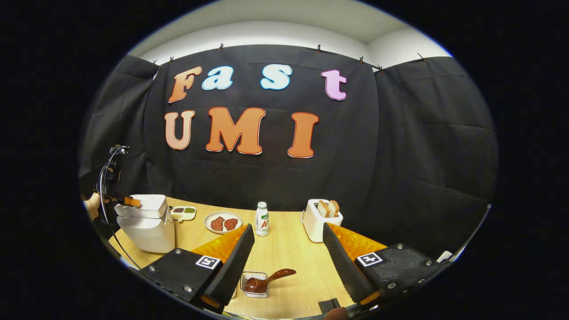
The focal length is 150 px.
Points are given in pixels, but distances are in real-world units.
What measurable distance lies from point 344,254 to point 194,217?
2.663ft

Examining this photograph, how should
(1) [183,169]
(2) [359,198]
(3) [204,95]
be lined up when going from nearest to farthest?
(3) [204,95] → (1) [183,169] → (2) [359,198]

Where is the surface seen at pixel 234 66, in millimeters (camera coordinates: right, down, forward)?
(-331, -705, 687)

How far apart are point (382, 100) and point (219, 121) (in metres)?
1.106

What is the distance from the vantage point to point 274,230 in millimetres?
618

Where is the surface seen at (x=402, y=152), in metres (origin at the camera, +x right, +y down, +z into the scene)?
(0.675, -0.063, 0.621)

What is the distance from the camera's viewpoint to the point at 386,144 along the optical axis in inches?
29.46

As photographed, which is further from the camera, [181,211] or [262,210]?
[181,211]

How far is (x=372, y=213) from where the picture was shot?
0.771 meters

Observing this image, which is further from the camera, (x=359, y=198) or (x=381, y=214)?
(x=359, y=198)

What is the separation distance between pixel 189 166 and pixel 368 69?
1.531 meters

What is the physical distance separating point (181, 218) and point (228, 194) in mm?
372

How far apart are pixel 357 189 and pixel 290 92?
0.841 m

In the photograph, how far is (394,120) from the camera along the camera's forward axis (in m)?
0.668

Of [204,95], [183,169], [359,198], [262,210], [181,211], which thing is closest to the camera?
[262,210]

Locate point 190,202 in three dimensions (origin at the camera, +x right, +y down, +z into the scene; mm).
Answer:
(-640, 312, 779)

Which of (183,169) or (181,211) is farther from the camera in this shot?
(183,169)

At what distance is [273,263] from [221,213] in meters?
0.443

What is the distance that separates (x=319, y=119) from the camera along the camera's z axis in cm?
79.7

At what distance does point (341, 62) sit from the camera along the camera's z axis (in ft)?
2.347

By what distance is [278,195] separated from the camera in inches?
34.67

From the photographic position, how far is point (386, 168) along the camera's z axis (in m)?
0.737

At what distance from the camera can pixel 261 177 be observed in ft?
2.790
